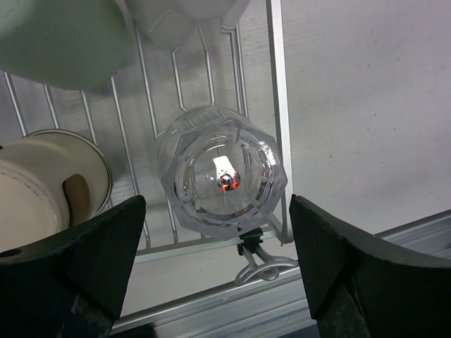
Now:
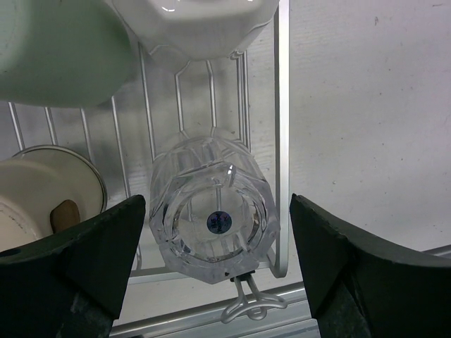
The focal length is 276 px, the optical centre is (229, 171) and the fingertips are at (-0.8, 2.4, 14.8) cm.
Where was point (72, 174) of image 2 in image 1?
[79, 152]
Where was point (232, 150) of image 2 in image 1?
[235, 113]
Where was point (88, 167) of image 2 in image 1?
[93, 149]
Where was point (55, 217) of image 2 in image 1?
[67, 186]
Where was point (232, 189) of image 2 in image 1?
[238, 145]
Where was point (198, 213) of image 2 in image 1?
[207, 171]
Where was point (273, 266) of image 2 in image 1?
[280, 233]
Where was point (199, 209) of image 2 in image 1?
[207, 167]
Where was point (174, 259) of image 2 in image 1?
[187, 218]
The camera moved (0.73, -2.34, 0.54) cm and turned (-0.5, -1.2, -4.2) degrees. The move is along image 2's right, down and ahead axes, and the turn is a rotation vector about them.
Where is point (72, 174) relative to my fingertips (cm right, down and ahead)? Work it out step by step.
In image 1: (79, 152)
Lens distortion: small
With the camera's turn undone = (79, 152) rotated by (0.5, 1.2, 4.2) degrees = (88, 139)
Shift in y = 139 - 174 = -35 px
Pixels from centre = 139 - 171 = -32 px
Depth = (focal length * move down - pixels from centre * move ahead) / shift = (276 * (-2.34) - (-32) * 0.54) / (-35) = (-645.84 - (-17.28)) / (-35) = -628.56 / (-35) = 18.0 cm
Right of the camera ≈ -10.4 cm
Down from the camera ≈ 0.3 cm
From the fingertips = (right, down, depth) - fingertips = (-10.4, 0.3, 18.0) - (-0.8, 2.4, 14.8) = (-9.6, -2.1, 3.2) cm
Between the fingers? no
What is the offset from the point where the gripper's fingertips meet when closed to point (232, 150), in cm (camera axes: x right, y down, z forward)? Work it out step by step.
In image 1: (235, 113)
Lens distortion: small
With the camera's turn undone = (235, 113) rotated by (0.5, 1.2, 4.2) degrees = (245, 111)
Shift in y = 111 - 150 = -39 px
Pixels from centre = 111 - 171 = -60 px
Depth = (focal length * move down - pixels from centre * move ahead) / shift = (276 * (-2.34) - (-60) * 0.54) / (-39) = (-645.84 - (-32.4)) / (-39) = -613.44 / (-39) = 15.7 cm
Right of the camera = (x - centre x) * depth / focal length = (232 - 229) * 15.7 / 276 = 0.2 cm
Down from the camera = (y - centre y) * depth / focal length = (150 - 171) * 15.7 / 276 = -1.2 cm
From the fingertips = (right, down, depth) - fingertips = (0.2, -1.2, 15.7) - (-0.8, 2.4, 14.8) = (1.0, -3.6, 0.9) cm
Between the fingers? no
